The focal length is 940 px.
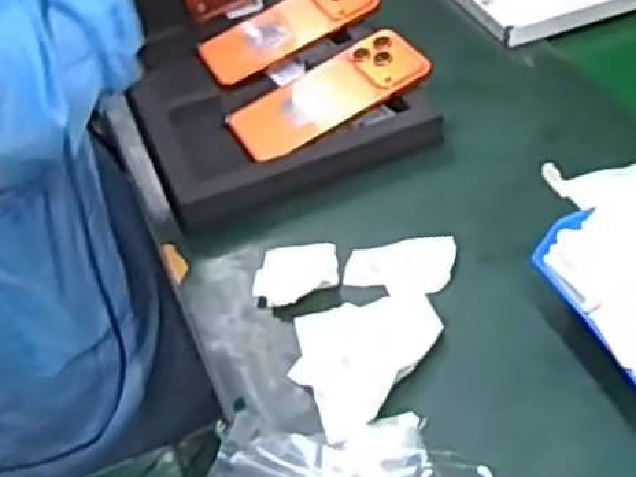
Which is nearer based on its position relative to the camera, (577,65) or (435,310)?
(435,310)

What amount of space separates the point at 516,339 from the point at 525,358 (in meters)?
0.01

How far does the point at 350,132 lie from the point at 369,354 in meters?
0.21

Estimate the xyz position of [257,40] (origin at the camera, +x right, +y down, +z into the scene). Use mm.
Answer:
(-56, -183, 860)

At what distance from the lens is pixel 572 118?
0.76 m

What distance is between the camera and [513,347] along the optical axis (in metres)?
0.61

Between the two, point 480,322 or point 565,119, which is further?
point 565,119

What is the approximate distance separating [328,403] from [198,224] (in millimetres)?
192

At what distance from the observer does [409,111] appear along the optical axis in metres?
0.75

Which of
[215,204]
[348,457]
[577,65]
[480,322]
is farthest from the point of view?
[577,65]

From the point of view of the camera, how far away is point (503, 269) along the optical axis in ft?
2.15

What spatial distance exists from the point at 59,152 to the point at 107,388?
33.5cm

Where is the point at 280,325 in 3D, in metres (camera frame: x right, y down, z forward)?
(-0.026, 0.059, 0.641)

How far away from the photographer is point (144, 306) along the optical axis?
3.108 ft

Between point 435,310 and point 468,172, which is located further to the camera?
point 468,172

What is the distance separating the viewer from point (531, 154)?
2.421ft

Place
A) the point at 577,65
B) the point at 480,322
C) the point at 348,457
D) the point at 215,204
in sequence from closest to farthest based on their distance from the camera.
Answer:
the point at 348,457, the point at 480,322, the point at 215,204, the point at 577,65

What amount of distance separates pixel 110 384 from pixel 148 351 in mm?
57

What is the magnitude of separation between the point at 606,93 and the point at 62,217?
0.49 m

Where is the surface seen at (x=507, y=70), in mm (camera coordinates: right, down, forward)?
(162, -144, 807)

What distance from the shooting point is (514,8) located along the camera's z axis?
0.85m

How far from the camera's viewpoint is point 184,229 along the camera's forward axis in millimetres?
709

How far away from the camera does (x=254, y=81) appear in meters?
0.83
